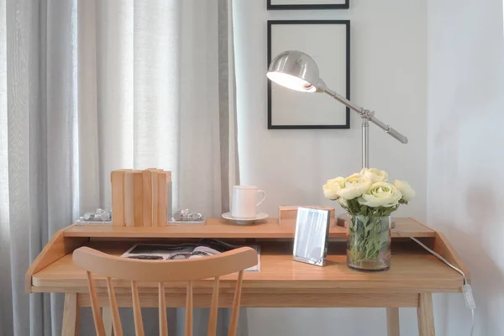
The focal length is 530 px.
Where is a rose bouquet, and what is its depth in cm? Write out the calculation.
Position in the image: (369, 214)
Edges: (367, 168), (370, 269)
Span in the image = √((370 - 367)² + (269 - 168)²) = 101 px
Actual span ≈ 26.3 cm
Distance from the camera = focal length × actual span / span in the image = 530 × 26.3 / 101 = 138.0 cm
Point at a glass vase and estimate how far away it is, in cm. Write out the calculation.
Position in the image: (369, 243)
Edges: (367, 216), (370, 270)
Span in the image = √((370 - 367)² + (270 - 216)²) = 54 px
Actual span ≈ 14.3 cm
Distance from the camera = focal length × actual span / span in the image = 530 × 14.3 / 54 = 140.4 cm
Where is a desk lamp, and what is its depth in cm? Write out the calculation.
Position in the image: (312, 82)
Edges: (275, 57), (406, 143)
Span in the image = √((406 - 275)² + (143 - 57)²) = 157 px
Actual span ≈ 43.6 cm
Distance from the camera = focal length × actual span / span in the image = 530 × 43.6 / 157 = 147.2 cm
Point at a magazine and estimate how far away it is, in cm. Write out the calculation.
Position in the image: (185, 250)
Edges: (124, 252), (259, 252)
Span in the image = 259 - 124 = 135 px
Actual span ≈ 39.1 cm
Distance from the camera = focal length × actual span / span in the image = 530 × 39.1 / 135 = 153.5 cm
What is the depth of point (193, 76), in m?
1.78
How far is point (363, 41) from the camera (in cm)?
185.5
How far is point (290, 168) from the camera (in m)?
1.87
